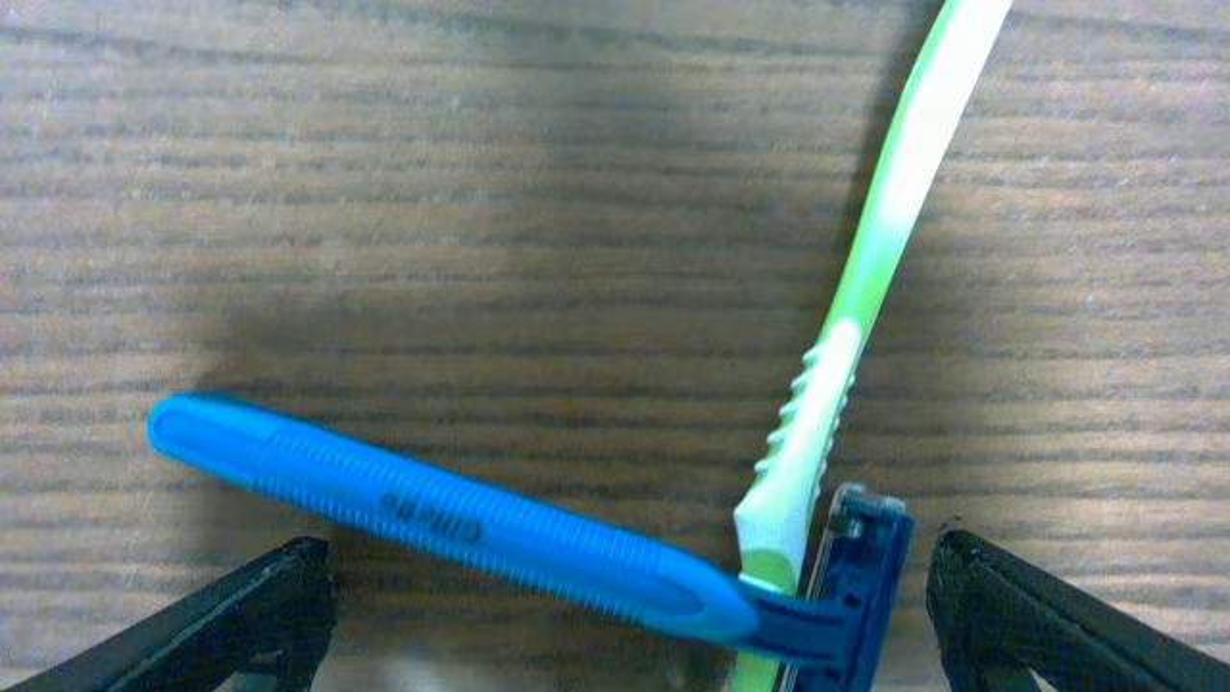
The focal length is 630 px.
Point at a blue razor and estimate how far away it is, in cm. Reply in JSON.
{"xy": [377, 491], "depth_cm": 9.0}
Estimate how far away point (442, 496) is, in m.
0.090
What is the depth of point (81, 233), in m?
0.102
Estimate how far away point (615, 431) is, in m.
0.104
